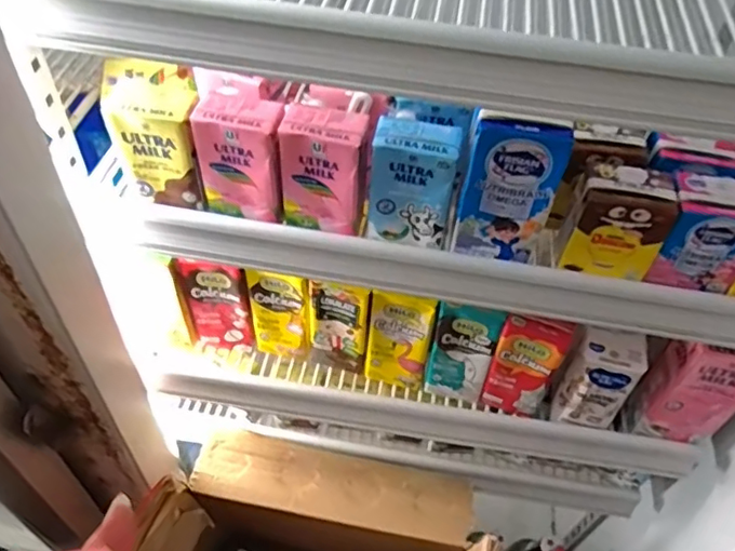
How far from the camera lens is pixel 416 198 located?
376 millimetres

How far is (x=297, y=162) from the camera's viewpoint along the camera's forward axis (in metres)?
0.371

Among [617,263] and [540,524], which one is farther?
[540,524]

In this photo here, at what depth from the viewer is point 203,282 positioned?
50.0 centimetres

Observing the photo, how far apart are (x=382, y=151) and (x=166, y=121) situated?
0.130m

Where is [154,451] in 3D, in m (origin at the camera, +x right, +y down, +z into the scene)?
(-0.204, 0.167, 0.583)

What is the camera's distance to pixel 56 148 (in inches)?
16.55

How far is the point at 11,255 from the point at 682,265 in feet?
1.291

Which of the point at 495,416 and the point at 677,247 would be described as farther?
the point at 495,416

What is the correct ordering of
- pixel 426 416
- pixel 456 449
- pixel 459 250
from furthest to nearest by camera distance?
pixel 456 449 → pixel 426 416 → pixel 459 250

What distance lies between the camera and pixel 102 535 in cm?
23.5

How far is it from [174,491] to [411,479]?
22.2 cm

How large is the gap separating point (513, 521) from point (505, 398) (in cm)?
54.5

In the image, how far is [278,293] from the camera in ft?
1.659

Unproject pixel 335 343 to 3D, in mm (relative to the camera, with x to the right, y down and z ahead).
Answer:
(-28, 59, 535)

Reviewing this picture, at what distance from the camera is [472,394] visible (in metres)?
0.539

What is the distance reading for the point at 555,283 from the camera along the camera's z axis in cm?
40.5

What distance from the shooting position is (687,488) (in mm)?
572

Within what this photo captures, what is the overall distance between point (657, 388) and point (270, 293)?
32.5cm

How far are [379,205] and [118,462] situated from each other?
1.189 feet

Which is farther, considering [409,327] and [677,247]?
[409,327]

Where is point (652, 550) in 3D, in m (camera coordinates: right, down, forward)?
(0.289, 0.279, 0.621)

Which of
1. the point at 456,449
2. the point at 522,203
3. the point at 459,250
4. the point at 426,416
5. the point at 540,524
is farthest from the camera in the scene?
the point at 540,524
